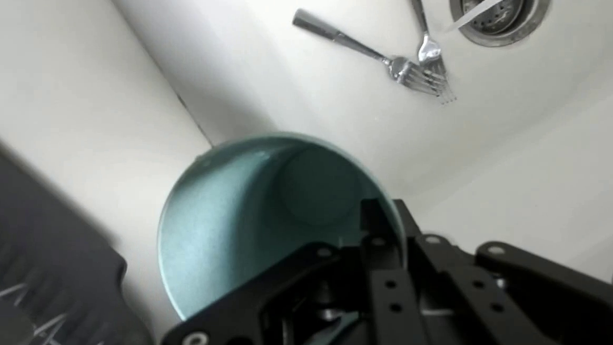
which nearer pixel 142,100 vs pixel 419,130: pixel 142,100
pixel 25,186 observed depth: 11.4 in
distance pixel 142,100 to pixel 39,140: 3.4 in
viewer distance to pixel 102,328: 11.6 in
pixel 102,328 / pixel 419,130 distance: 14.7 in
distance from pixel 327,252 to pixel 295,113: 13.7 in
pixel 39,140 distance from lens: 11.8 in
